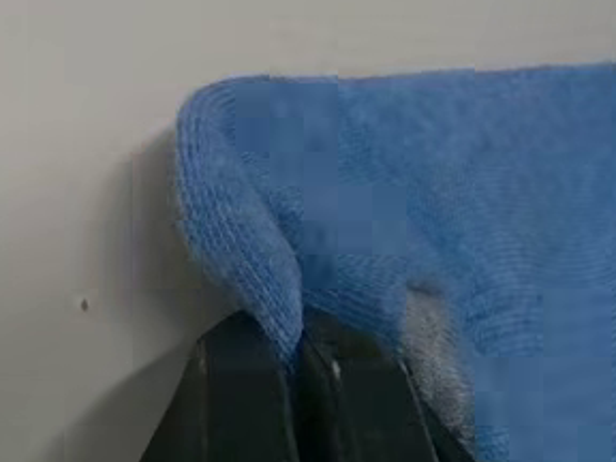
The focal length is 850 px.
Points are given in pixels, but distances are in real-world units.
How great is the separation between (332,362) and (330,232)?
0.086 ft

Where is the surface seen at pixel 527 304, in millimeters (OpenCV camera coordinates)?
(28, 9, 113)

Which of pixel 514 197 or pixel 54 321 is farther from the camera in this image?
pixel 514 197

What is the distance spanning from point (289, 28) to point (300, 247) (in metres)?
0.06

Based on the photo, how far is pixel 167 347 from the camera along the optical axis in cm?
10.0

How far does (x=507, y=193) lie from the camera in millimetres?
123

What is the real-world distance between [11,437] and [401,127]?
0.07 metres

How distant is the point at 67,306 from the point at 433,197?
50 millimetres

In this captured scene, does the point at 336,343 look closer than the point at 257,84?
Yes

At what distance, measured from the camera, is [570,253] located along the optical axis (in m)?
0.12

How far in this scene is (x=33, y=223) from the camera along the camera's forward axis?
0.10 meters

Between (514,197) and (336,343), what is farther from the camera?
(514,197)

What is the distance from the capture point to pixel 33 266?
10.0 centimetres

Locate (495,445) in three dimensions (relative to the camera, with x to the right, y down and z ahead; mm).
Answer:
(20, 24, 96)

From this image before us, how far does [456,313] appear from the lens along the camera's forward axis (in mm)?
105

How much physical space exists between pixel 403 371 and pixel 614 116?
0.08m

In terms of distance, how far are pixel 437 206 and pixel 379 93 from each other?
1.8 centimetres

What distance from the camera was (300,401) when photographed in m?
0.08

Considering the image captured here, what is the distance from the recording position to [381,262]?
0.10m

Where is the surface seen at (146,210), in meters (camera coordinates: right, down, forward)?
(-0.021, -0.003, 0.108)

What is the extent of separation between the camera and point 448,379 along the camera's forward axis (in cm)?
9.5
